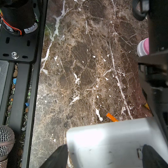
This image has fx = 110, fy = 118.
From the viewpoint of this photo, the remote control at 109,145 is 3.8 inches away.
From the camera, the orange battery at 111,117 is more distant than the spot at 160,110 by 7.7 inches.
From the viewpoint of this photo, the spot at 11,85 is 10.4 inches away.
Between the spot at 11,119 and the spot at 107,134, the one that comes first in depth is the spot at 107,134.
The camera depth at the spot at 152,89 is 2.3 inches.
